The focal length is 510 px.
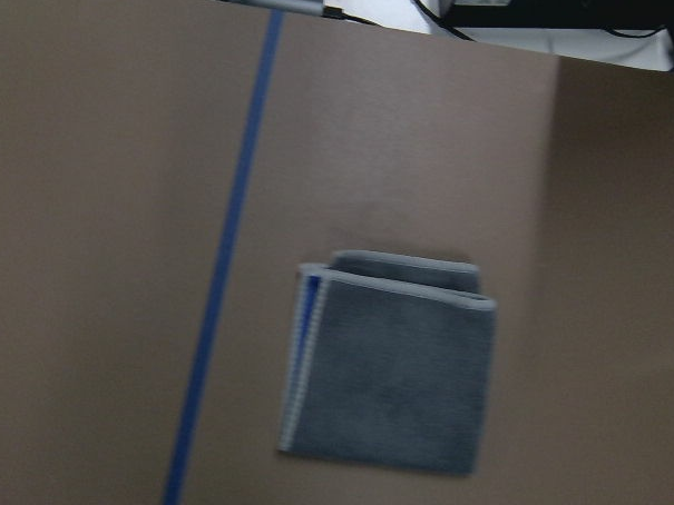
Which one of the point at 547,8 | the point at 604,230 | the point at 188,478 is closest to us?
the point at 188,478

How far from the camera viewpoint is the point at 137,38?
367 mm

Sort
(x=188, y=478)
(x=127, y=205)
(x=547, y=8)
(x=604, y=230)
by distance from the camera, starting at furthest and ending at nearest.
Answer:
(x=547, y=8) → (x=604, y=230) → (x=127, y=205) → (x=188, y=478)

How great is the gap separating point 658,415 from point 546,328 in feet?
0.309

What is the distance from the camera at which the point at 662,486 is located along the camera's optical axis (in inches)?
13.44

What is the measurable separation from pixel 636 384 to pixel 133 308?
0.339m

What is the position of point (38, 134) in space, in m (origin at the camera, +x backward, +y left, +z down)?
(-0.348, 0.204, -0.081)

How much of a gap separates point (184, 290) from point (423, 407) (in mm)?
171

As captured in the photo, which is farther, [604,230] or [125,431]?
[604,230]

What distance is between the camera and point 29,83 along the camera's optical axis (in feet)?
1.162

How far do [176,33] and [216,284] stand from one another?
186mm

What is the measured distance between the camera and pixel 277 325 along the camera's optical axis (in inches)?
13.32

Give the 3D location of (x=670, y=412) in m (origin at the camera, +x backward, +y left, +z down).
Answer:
(-0.350, -0.225, 0.108)

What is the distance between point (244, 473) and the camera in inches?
12.66

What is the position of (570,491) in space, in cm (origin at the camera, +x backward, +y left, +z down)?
(-33.6, -15.1, 15.5)

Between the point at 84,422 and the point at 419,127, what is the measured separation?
0.296 meters

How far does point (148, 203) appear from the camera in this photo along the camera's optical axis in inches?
13.61

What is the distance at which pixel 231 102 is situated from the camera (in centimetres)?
36.3

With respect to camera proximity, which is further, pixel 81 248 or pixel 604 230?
pixel 604 230

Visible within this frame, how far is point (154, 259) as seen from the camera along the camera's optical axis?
339 mm

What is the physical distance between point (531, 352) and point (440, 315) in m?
0.071

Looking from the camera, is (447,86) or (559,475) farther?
(447,86)

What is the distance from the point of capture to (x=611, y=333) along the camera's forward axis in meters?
0.356
